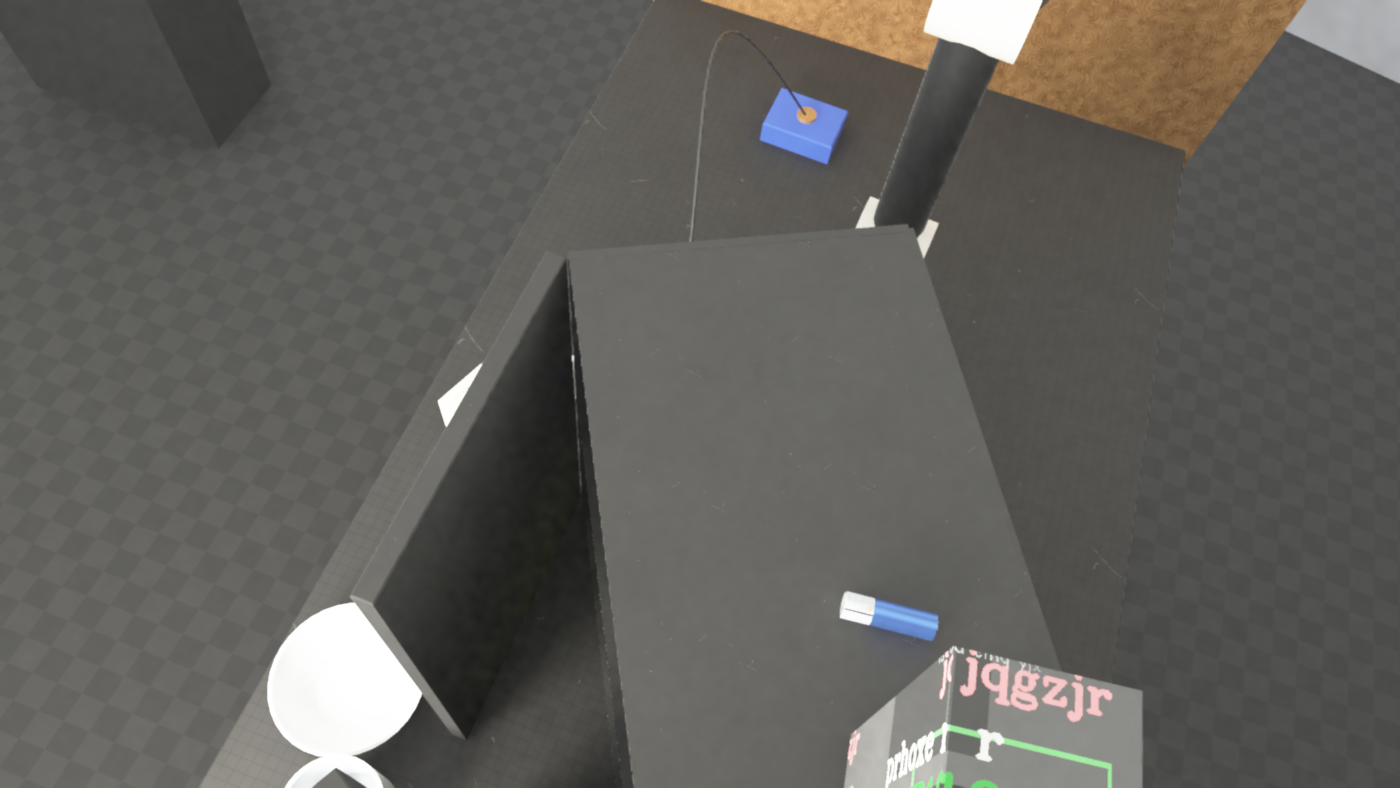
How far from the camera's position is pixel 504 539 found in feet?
2.405

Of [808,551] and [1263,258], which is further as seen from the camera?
[1263,258]

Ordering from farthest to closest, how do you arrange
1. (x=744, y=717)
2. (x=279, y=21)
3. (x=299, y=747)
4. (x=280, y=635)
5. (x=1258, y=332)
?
(x=279, y=21), (x=1258, y=332), (x=280, y=635), (x=299, y=747), (x=744, y=717)

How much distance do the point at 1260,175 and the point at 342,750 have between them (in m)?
2.525

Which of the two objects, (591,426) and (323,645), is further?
(323,645)

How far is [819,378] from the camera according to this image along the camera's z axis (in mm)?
602

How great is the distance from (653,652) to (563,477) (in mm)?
364

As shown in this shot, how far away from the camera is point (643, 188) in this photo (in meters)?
1.174

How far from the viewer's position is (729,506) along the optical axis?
0.556 meters

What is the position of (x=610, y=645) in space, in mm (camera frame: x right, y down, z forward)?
(-64, 180, 706)

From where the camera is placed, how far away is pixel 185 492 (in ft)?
6.052

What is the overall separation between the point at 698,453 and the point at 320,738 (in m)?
0.485

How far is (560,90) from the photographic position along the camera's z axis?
2422mm

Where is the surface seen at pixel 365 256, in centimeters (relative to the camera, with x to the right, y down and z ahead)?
(-72.6, -29.8, 213.6)

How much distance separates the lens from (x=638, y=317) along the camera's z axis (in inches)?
24.14

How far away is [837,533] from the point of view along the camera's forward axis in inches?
21.80

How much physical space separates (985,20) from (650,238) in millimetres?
525

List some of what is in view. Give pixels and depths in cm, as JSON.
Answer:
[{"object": "bowl", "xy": [339, 686], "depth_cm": 86.6}]
